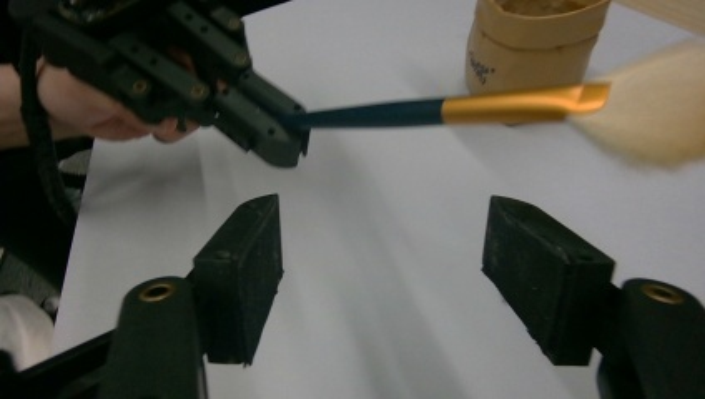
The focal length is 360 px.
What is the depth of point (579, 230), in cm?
19.3
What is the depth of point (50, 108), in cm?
20.5
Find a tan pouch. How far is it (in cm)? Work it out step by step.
Pixel: (532, 40)
Endpoints: (468, 47), (592, 47)
Span in pixels = 592 - 468 = 124 px
Real span ≈ 7.4 cm
Distance from the camera = focal length * real span / span in pixels = 360 * 7.4 / 124 = 21.5 cm
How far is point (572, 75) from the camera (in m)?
0.222
